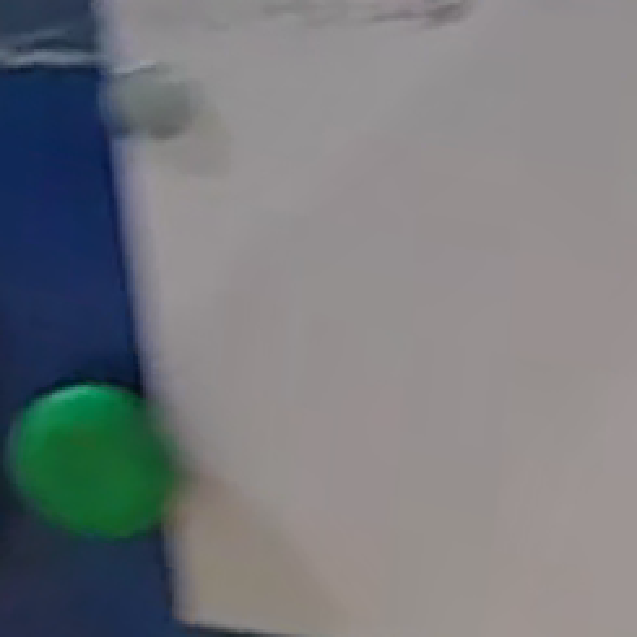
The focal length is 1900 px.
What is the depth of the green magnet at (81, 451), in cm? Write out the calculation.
Edges: (5, 463), (177, 463)
Real span ≈ 4.1 cm
Apparent span = 177 - 5 = 172 px
Depth = focal length * real span / apparent span = 1900 * 4.1 / 172 = 45.3 cm
